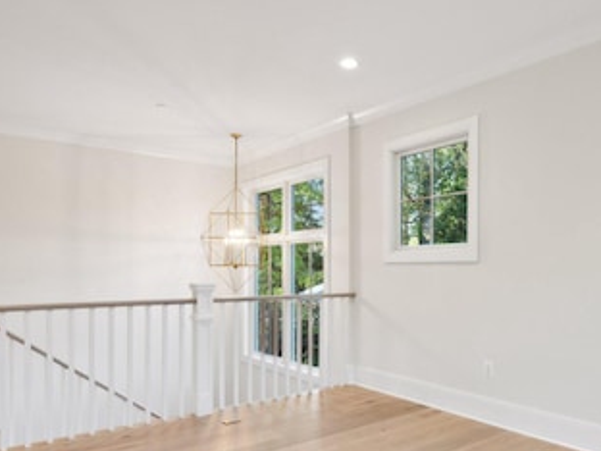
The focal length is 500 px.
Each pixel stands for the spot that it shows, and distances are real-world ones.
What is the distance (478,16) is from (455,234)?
5.10 ft

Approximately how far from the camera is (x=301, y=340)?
5063mm

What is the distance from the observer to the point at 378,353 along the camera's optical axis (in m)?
4.34

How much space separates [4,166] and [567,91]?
16.9 feet

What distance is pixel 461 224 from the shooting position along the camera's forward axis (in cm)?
379

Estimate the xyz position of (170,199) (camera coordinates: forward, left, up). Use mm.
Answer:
(6359, 1497, 260)

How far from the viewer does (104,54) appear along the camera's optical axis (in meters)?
3.75

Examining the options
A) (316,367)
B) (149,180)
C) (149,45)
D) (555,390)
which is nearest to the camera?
(555,390)

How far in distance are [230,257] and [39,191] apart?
2091mm

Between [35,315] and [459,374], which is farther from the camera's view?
[35,315]

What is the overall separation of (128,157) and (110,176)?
0.30 meters

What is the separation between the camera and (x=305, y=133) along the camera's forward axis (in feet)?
17.5

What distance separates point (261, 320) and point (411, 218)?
255 cm

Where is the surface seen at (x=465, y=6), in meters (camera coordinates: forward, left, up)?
(2.86, -0.94, 1.20)

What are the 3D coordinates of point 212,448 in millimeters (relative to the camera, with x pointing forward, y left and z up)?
(3018, 516, -1368)

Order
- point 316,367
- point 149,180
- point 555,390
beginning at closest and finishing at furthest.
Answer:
point 555,390
point 316,367
point 149,180

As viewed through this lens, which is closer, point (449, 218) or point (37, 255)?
point (449, 218)

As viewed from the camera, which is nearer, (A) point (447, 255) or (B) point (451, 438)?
(B) point (451, 438)

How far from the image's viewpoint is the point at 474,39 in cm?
324

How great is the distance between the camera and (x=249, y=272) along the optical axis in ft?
20.7

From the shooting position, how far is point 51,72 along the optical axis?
4126 mm

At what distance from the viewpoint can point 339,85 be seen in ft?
13.6

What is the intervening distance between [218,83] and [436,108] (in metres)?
1.71
